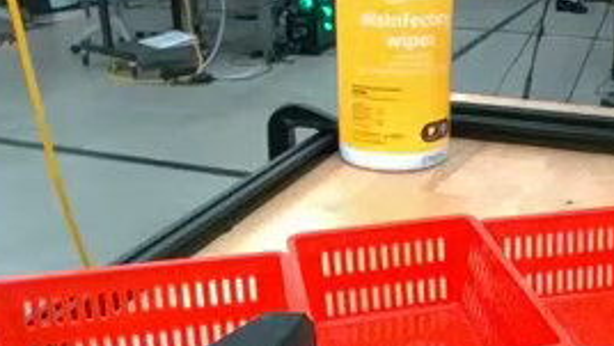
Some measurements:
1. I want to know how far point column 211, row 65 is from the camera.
~509.0 cm
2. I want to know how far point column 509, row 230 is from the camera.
~44.7 cm
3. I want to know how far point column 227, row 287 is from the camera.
~41.8 cm
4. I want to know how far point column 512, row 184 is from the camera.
~65.2 cm
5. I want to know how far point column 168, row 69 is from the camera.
~492.1 cm
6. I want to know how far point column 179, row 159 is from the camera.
~336.2 cm
